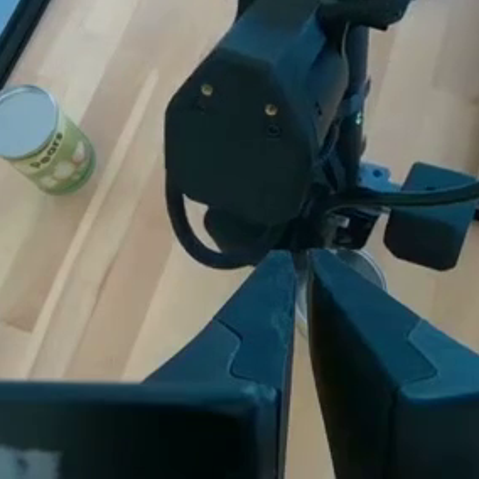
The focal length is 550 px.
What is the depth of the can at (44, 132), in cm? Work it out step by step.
Physical size: about 5.8 cm
Edges: (13, 164), (63, 114)
Size in the image = sqrt((63 - 13)^2 + (164 - 114)^2) = 71 px
Depth = focal length * physical size / size in the image = 550 * 5.8 / 71 = 44.9 cm
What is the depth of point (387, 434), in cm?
6.0
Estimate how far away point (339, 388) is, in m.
0.078
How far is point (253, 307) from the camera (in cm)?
7.8
